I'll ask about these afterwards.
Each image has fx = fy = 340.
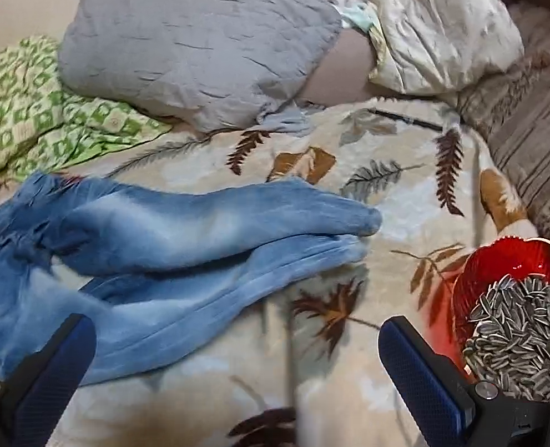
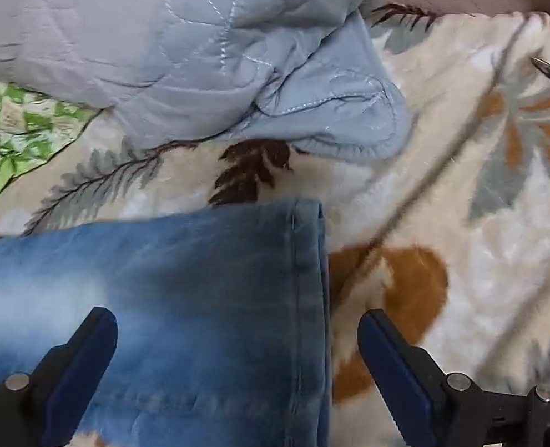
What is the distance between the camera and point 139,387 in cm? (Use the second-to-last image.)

25.7 cm

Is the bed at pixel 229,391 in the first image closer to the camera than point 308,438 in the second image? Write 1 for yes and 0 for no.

0

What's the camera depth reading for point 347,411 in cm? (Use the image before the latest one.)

23.4 cm

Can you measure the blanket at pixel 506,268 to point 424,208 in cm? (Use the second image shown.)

6.8 cm

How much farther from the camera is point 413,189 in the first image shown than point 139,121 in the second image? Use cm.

23.1 cm

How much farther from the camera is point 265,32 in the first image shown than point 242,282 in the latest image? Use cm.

37.1 cm

